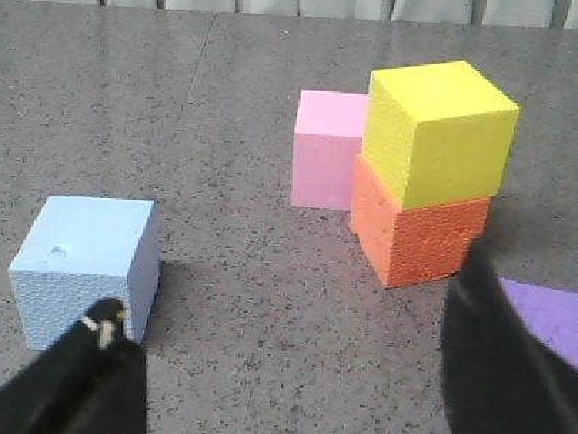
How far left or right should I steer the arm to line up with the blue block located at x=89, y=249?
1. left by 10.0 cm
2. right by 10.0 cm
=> 1
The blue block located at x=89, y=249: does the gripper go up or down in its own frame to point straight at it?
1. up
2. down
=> 2
